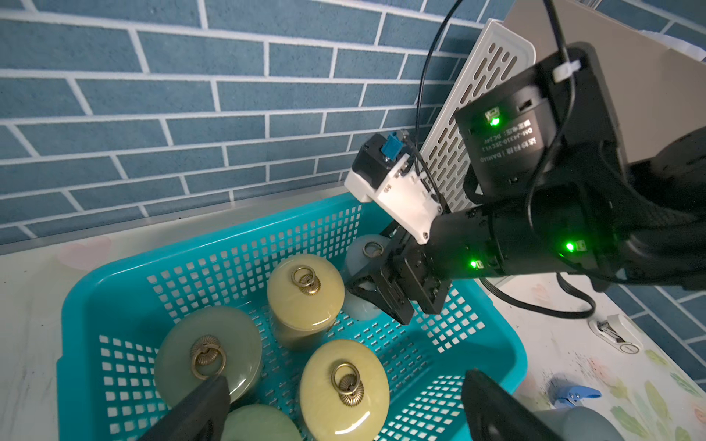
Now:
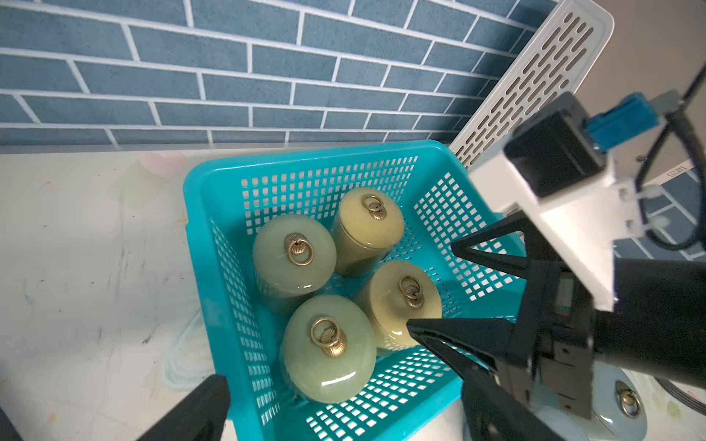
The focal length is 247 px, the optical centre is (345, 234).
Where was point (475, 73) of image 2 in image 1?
[419, 104]
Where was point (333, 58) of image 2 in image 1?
[261, 117]
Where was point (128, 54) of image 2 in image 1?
[24, 152]
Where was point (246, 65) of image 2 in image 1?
[165, 139]
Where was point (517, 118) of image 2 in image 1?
[464, 147]
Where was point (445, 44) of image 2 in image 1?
[378, 84]
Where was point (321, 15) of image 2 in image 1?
[235, 80]
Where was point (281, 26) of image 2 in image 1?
[193, 98]
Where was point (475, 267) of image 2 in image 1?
[438, 316]
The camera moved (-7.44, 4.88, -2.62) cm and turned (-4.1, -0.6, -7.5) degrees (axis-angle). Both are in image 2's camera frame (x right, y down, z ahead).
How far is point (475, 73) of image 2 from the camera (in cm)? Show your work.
Match in image 1: (419, 104)
Lens distortion: small, but non-square pixels can throw off triangulation
Depth by eye ≈ 47.4 cm
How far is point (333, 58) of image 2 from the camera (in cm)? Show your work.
Match in image 1: (261, 117)
Lens distortion: small, but non-square pixels can throw off triangulation
Depth by eye ≈ 36.3 cm
